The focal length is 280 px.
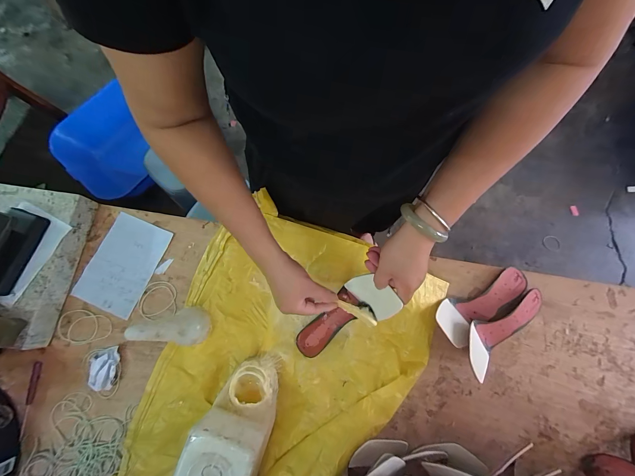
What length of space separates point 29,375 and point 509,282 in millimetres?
954

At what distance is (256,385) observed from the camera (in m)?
0.49

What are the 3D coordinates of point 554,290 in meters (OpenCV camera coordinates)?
(0.478, 0.106, 0.558)

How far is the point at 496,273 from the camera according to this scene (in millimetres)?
558

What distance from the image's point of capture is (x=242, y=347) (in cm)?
53.3

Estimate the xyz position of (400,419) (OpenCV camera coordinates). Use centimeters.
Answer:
(15.3, 33.5, 50.9)

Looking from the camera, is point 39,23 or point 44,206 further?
point 39,23

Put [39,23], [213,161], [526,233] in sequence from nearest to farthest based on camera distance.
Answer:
1. [213,161]
2. [526,233]
3. [39,23]

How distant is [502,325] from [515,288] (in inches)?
3.15

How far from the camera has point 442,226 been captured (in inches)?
13.52

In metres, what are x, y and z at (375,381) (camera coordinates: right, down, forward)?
(0.106, 0.261, 0.500)

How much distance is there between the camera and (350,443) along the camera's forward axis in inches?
18.22

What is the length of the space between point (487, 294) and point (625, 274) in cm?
124.7

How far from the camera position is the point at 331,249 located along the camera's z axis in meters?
0.55

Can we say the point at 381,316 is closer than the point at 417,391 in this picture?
Yes

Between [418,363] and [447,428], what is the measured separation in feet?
0.41

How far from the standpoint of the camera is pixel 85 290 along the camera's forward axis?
0.57m

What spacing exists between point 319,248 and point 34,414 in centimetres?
61.4

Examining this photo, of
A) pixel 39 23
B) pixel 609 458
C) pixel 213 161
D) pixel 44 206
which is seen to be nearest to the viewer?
pixel 213 161

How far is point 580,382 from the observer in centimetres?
51.6

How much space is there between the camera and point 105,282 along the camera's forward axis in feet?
1.88

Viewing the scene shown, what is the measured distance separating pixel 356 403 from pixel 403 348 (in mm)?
128
